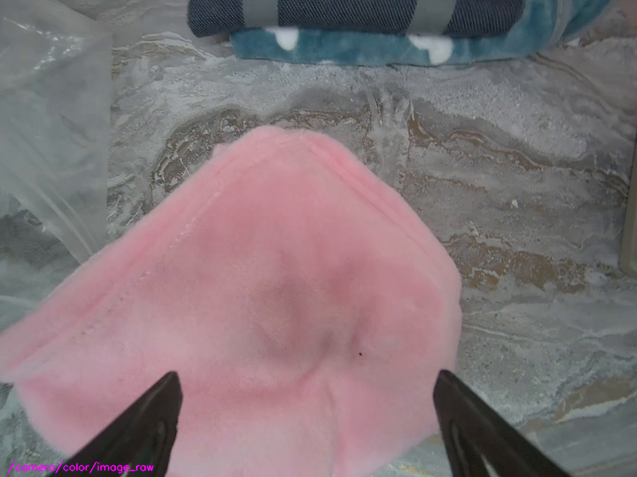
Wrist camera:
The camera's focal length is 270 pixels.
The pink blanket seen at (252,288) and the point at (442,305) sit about 11.2 centimetres from each other.
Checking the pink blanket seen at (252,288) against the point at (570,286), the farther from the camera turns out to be the point at (570,286).
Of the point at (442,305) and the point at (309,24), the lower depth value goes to the point at (442,305).
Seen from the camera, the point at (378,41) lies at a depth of 25.3 centimetres.
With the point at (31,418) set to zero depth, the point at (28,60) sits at 15.2 centimetres.
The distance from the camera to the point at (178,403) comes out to 9.5 centimetres.
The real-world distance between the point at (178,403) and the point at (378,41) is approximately 29.9 centimetres.
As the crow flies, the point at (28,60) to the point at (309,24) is 33.5 centimetres.
